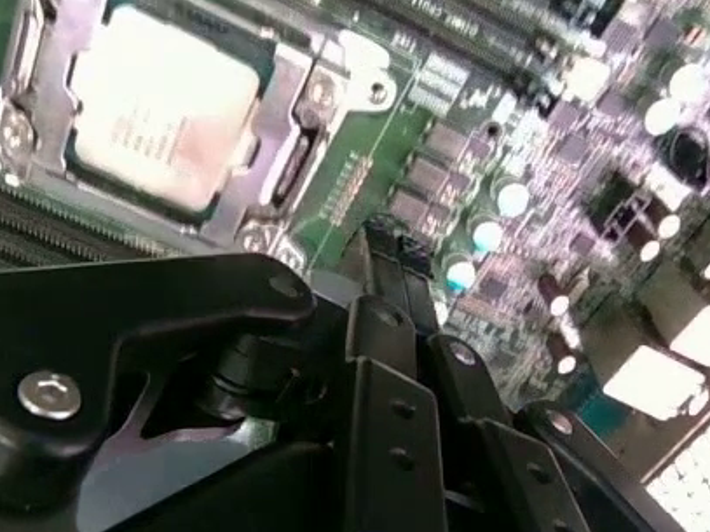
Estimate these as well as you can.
Please compute the straight-line distance between the surface at [485, 492] and the surface at [573, 330].
A) 0.279m B) 0.574m C) 0.066m D) 0.135m
D
The surface at [573, 330] and the surface at [91, 327]: which is further from the camera?
A) the surface at [91, 327] B) the surface at [573, 330]
B
Report the depth value at the surface at [271, 489].
A) 0.077m B) 0.041m C) 0.142m
A
What's the distance to the surface at [485, 492] from the camera position?
A) 0.048m B) 0.090m
B
